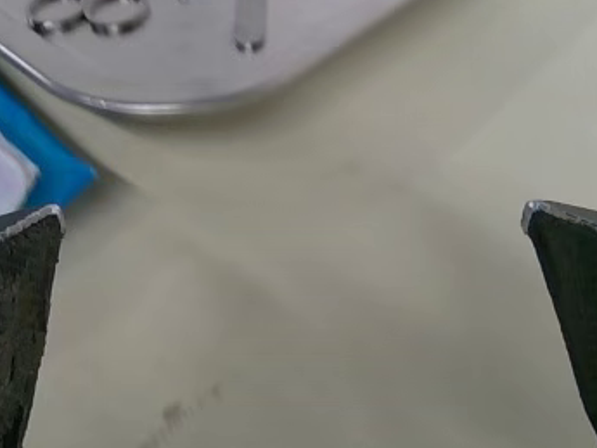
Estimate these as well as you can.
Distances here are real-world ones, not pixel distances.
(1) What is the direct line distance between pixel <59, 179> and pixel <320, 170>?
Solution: 7.0 cm.
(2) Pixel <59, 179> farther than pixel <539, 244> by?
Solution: 6.3 cm.
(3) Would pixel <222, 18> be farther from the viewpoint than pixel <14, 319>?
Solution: Yes.
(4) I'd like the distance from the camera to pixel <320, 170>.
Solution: 19.0 cm.
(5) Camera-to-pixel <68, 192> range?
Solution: 16.4 cm.
